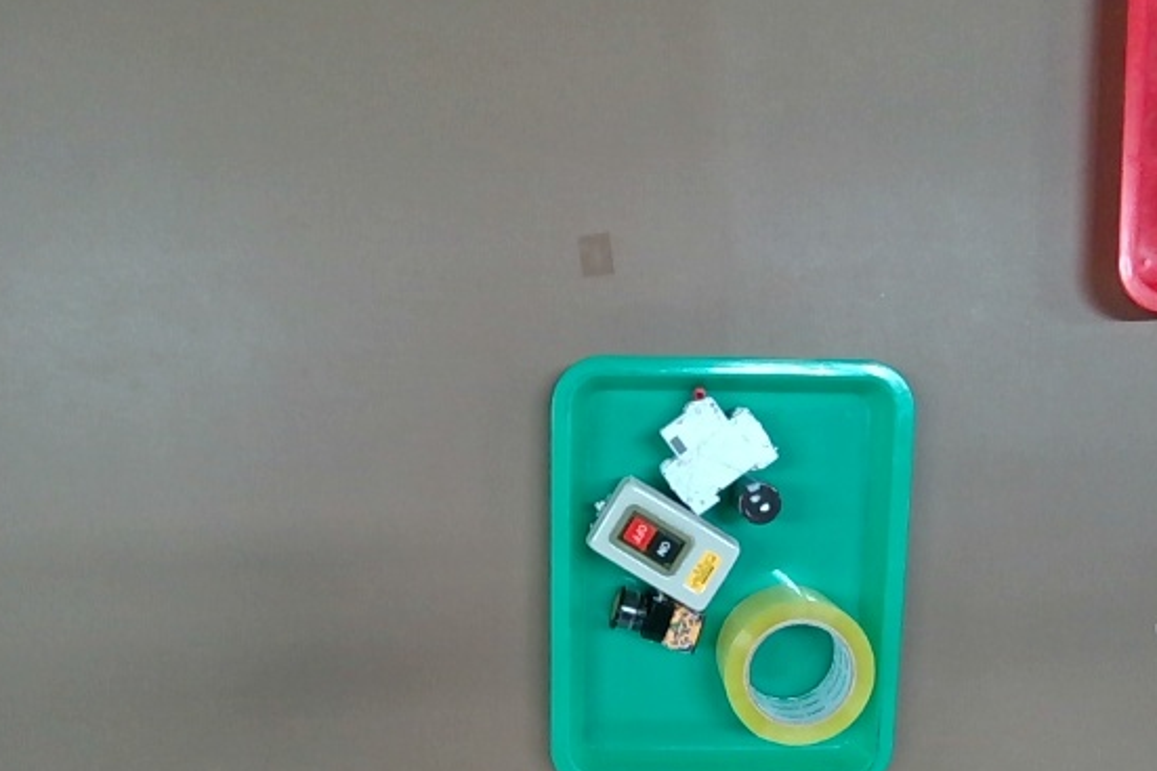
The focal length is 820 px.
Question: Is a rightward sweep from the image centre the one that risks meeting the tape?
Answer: Yes

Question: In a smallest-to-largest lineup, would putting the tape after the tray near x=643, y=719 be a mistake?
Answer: Yes

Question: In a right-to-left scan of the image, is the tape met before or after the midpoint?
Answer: Before

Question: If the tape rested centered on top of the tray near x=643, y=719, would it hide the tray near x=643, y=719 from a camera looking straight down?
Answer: No

